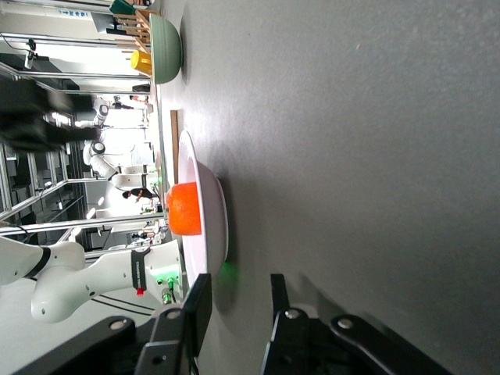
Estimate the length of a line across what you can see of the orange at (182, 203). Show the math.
Physical span ≈ 5.9 cm
Endpoints: (181, 184), (186, 235)
Span in pixels = √((186 - 181)² + (235 - 184)²) = 51 px
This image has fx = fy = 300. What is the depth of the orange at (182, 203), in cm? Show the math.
Depth = focal length × physical span / span in pixels = 300 × 5.9 / 51 = 34.7 cm
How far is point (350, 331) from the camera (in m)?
0.104
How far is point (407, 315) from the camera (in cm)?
9.9
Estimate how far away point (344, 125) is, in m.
0.124
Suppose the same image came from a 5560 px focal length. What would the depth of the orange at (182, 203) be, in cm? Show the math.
Depth = focal length × physical span / span in pixels = 5560 × 5.9 / 51 = 643.2 cm
